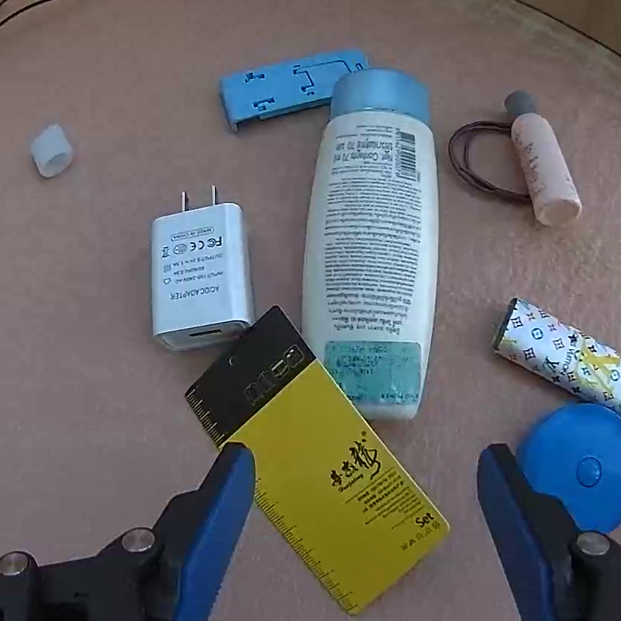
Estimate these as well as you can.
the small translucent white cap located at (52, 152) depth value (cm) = 17.8
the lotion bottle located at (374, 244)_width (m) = 0.046
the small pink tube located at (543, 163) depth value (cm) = 16.7
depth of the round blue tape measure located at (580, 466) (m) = 0.138
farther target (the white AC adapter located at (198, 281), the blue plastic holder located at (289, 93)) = blue plastic holder
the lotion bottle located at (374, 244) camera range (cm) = 14.7
